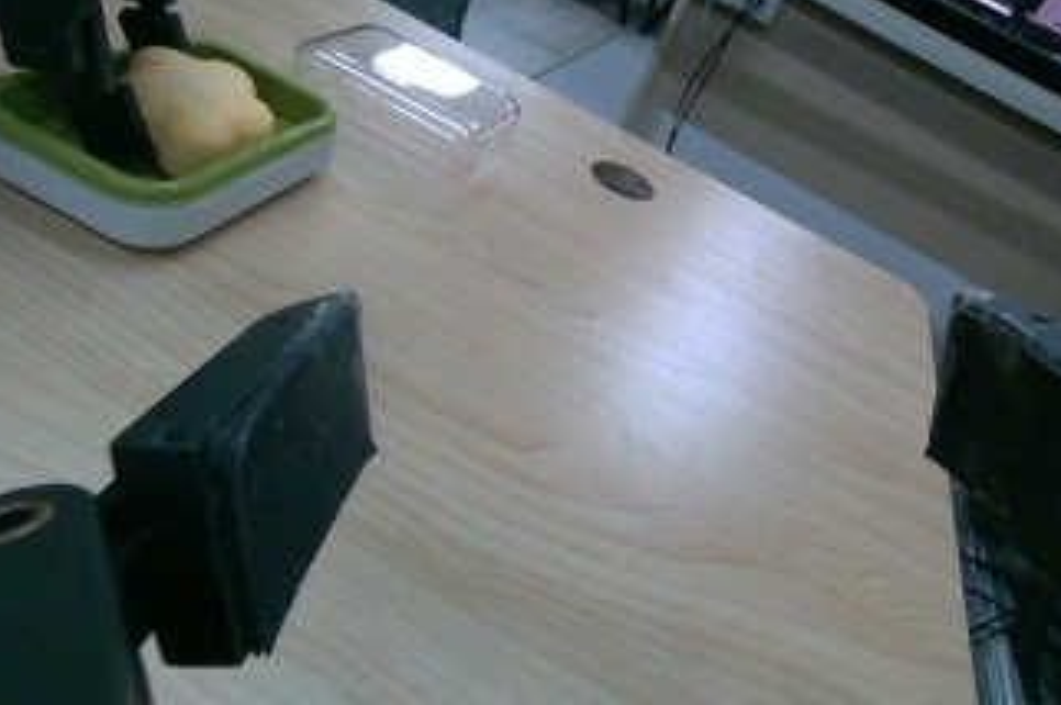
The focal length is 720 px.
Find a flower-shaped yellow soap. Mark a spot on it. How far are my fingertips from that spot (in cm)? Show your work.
Where the fingertips would meet: pixel (667, 364), depth ≈ 11.2 cm
Flower-shaped yellow soap: pixel (209, 120), depth ≈ 30.2 cm
Forward = object depth - fingertip depth = 30.2 - 11.2 = 19.0 cm
Right of the fingertips ≈ -17.9 cm
Down from the fingertips ≈ -9.0 cm
Distance = sqrt(forward^2 + right^2 + down^2) = sqrt(19.0^2 + (-17.9)^2 + (-9.0)^2) = 27.6 cm
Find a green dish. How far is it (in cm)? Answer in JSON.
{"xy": [18, 113], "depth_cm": 27.8}
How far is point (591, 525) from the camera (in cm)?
26.9
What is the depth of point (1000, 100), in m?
1.154
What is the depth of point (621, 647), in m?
0.235
